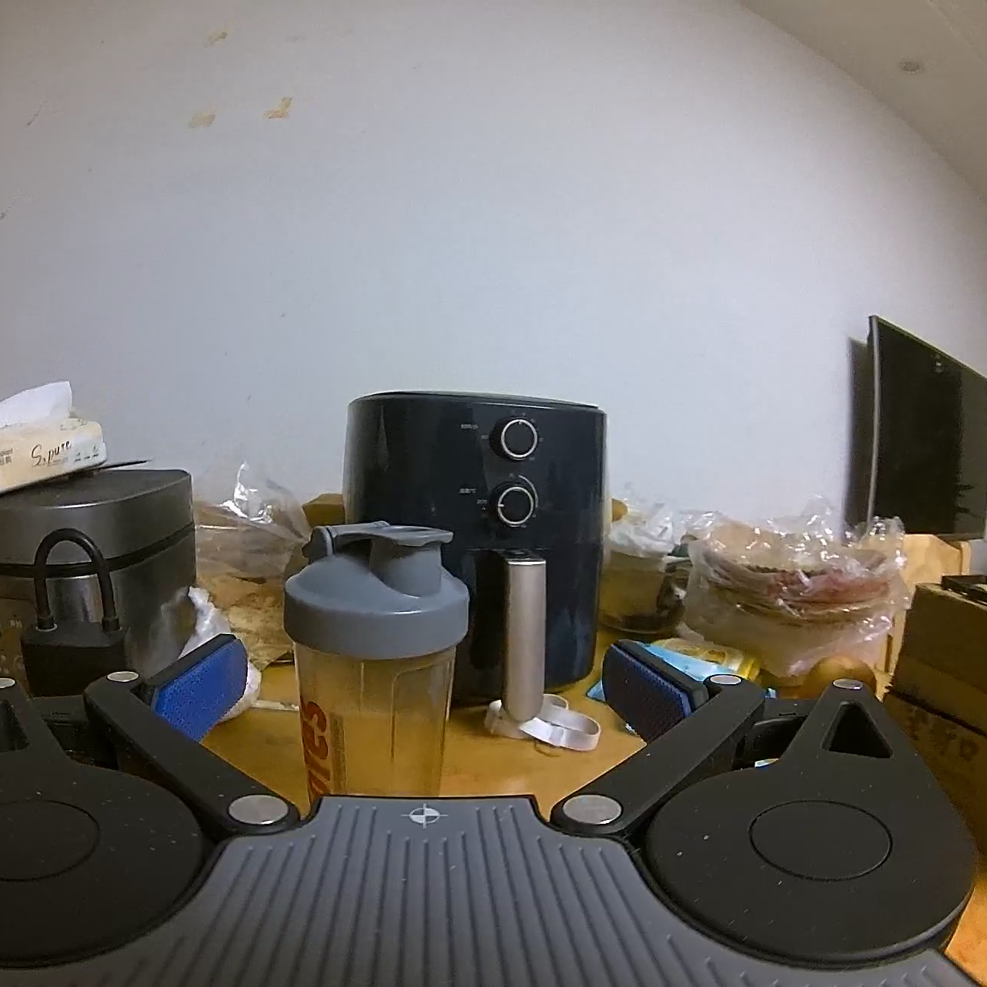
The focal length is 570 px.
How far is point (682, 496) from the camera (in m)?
1.043
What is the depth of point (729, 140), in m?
0.958
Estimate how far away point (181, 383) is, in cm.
83.0
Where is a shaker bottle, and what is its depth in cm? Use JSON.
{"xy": [375, 611], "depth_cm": 24.7}
